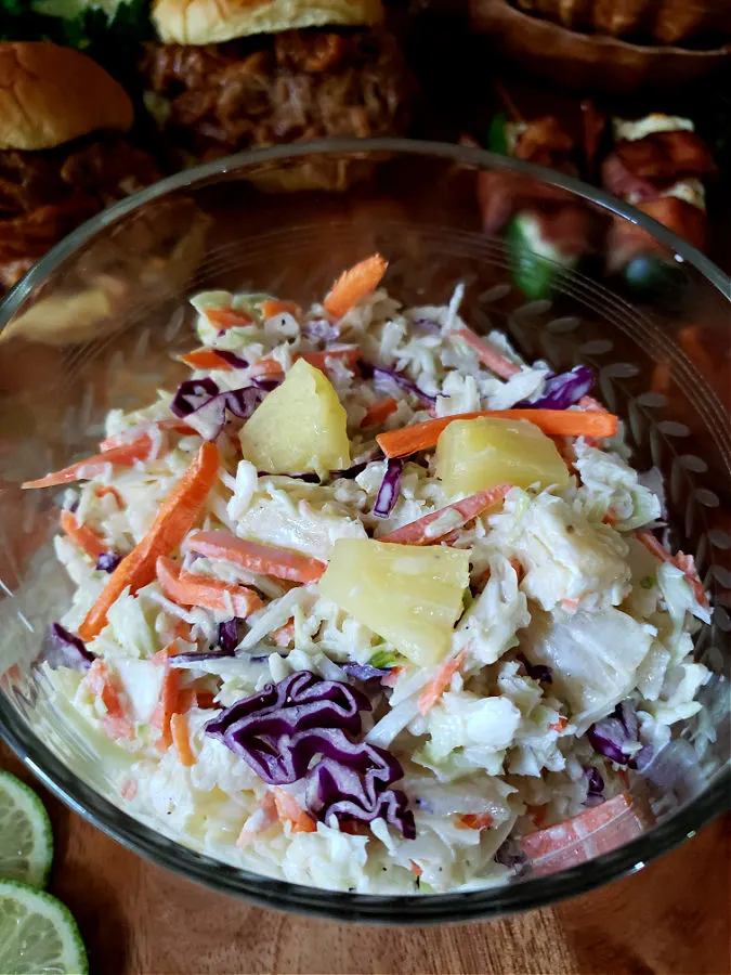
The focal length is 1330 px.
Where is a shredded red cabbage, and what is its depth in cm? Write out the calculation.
Pixel: (312, 736)
Opposite edges: (238, 701), (414, 824)
Size in pixels = sqrt((414 - 238)**2 + (824 - 701)**2) = 215 px
Actual size ~ 4.5 cm
Depth = focal length * actual size / size in pixels = 1330 * 4.5 / 215 = 27.8 cm
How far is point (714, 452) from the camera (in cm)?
34.2
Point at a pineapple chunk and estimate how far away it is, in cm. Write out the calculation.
Pixel: (400, 593)
Opposite edges: (330, 560), (457, 618)
Size in pixels = sqrt((457 - 330)**2 + (618 - 560)**2) = 140 px
Actual size ~ 2.9 cm
Depth = focal length * actual size / size in pixels = 1330 * 2.9 / 140 = 27.6 cm
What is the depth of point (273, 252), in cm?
38.1
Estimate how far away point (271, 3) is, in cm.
42.0
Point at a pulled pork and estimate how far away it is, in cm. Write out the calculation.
Pixel: (281, 89)
Opposite edges: (157, 95), (410, 82)
Size in pixels = sqrt((410 - 157)**2 + (95 - 82)**2) = 253 px
Actual size ~ 8.4 cm
Depth = focal length * actual size / size in pixels = 1330 * 8.4 / 253 = 44.2 cm
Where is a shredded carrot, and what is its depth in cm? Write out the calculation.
Pixel: (534, 416)
Opposite edges: (376, 438), (616, 418)
Size in pixels = sqrt((616 - 376)**2 + (438 - 418)**2) = 241 px
Actual size ~ 5.7 cm
Depth = focal length * actual size / size in pixels = 1330 * 5.7 / 241 = 31.5 cm
